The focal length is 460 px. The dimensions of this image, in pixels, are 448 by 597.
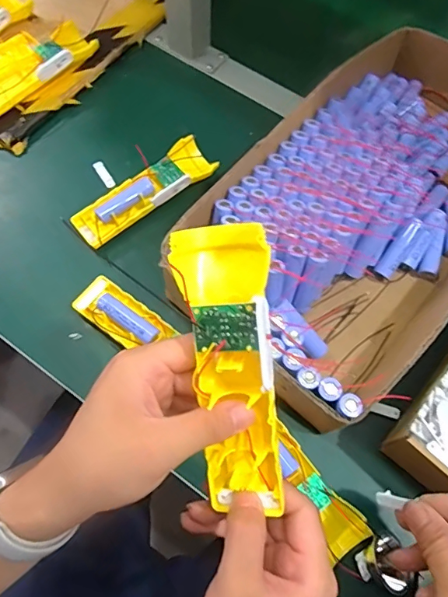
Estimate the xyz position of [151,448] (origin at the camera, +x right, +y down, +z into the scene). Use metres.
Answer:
(-0.037, 0.077, 0.236)

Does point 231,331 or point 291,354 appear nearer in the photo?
point 231,331

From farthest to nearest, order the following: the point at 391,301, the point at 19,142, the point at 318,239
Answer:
the point at 19,142 > the point at 391,301 > the point at 318,239

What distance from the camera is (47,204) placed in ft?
1.686

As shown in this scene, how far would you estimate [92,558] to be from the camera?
0.505m

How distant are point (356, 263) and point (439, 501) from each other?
22.8 cm

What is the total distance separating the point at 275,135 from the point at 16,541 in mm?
395

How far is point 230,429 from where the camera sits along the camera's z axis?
253 millimetres

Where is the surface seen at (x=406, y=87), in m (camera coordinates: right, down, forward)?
(0.218, -0.252, 0.553)

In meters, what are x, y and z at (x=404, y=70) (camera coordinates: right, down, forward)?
(0.222, -0.281, 0.569)

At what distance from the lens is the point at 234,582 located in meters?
0.237

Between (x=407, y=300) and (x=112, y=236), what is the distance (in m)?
0.313

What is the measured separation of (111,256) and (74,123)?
0.615 ft

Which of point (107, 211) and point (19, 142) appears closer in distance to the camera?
point (107, 211)

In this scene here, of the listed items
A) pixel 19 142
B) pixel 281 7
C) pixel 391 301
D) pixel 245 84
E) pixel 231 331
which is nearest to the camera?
pixel 231 331

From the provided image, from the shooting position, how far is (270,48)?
94.0 cm

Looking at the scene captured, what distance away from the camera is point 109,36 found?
1.937 ft

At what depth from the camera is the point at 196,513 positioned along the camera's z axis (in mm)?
283

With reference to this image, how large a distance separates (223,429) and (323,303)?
24.3cm

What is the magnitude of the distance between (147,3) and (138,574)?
2.302 ft

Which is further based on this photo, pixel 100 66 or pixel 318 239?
pixel 100 66

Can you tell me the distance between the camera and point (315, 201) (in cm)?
44.1

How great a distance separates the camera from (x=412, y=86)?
0.561m
